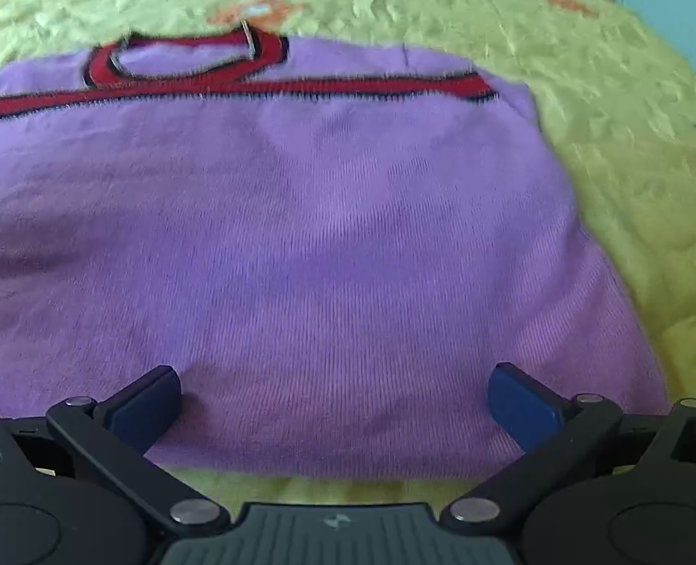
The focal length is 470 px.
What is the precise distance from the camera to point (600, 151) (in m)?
0.25

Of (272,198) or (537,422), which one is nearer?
(537,422)

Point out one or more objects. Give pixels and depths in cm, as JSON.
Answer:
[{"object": "sweater", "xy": [277, 241], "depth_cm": 18.5}]

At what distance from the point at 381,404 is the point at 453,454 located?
0.03 metres

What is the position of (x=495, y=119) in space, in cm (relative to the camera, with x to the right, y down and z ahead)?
(8.1, -8.9, 24.2)

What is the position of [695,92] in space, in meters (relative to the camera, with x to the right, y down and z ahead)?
(0.347, -0.183, 0.353)

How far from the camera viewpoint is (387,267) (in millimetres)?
176

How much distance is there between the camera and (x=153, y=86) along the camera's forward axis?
0.28 meters

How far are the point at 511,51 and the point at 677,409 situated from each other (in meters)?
0.36

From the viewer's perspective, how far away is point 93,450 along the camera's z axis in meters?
0.07

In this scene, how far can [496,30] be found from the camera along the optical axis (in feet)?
1.30

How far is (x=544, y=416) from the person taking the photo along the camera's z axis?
97 millimetres

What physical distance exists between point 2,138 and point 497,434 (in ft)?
1.04

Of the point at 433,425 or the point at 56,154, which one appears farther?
the point at 56,154

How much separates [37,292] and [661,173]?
0.34 m

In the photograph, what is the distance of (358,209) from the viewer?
197mm

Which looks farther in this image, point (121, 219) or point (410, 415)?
point (121, 219)

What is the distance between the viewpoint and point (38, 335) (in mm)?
150
